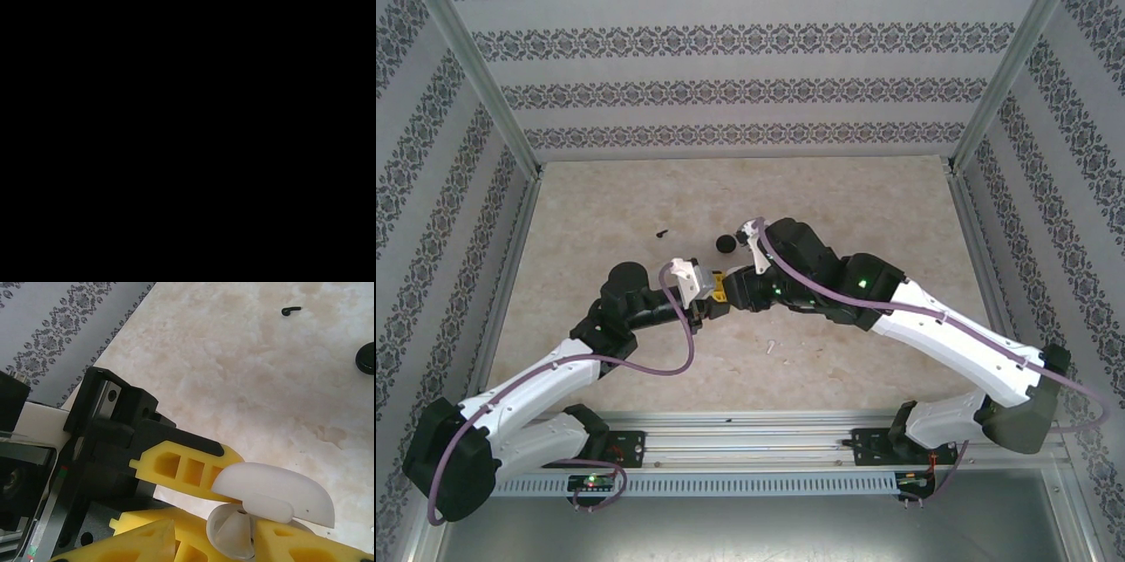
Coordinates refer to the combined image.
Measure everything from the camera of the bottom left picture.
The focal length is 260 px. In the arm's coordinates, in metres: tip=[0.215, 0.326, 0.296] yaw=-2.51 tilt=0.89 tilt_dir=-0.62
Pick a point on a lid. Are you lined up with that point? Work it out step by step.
Lid: pixel (273, 486)
Where the gripper would land, going straight down: (223, 532)
Offset right in the image ≈ 0.022 m
Offset up in the image ≈ 0.015 m
Image right, in the arm's axes = (cos(yaw), sin(yaw)) = (cos(-2.51), sin(-2.51)) = (-0.807, -0.590)
Image up, in the arm's axes = (-sin(yaw), cos(yaw)) = (0.590, -0.807)
Move = offset right × image right + offset up × image up = 0.022 × (-0.807, -0.590) + 0.015 × (0.590, -0.807) = (-0.009, -0.025) m
Target = tip + move = (0.215, 0.326) + (-0.009, -0.025) = (0.206, 0.301) m
Distance to move = √((-0.009)² + (-0.025)²) = 0.027 m
Lined up (within 0.02 m)? 0.027 ≥ 0.02, so no
